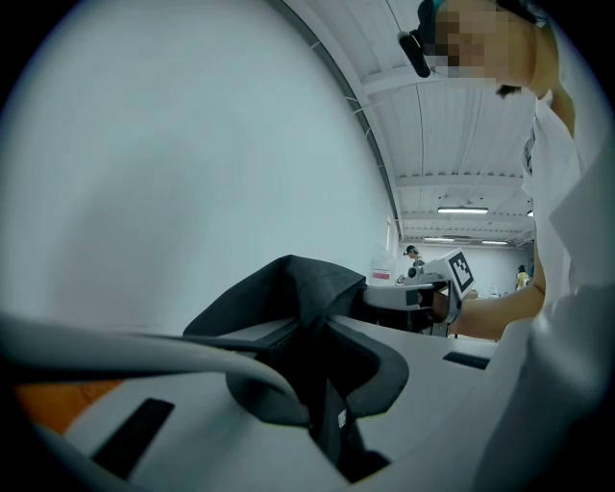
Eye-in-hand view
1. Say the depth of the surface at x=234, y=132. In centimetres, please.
33
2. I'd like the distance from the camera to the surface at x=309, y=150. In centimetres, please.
61
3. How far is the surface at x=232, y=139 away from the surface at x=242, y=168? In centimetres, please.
9
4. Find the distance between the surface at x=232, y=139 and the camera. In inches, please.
13
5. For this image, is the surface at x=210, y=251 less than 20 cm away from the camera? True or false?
false
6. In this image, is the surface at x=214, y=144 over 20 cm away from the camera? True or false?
true
